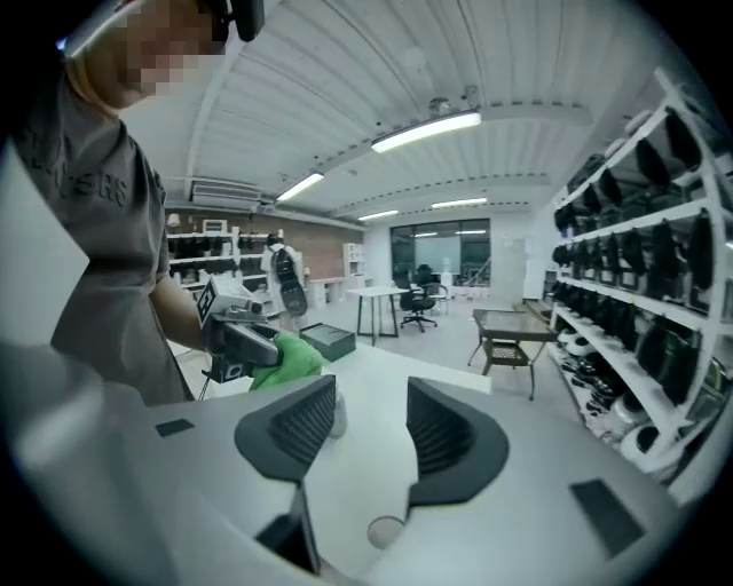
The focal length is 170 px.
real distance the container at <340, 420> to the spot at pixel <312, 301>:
4.59 metres
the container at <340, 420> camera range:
0.33 metres
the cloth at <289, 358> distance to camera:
0.19 metres
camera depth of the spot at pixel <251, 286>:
3.14 metres
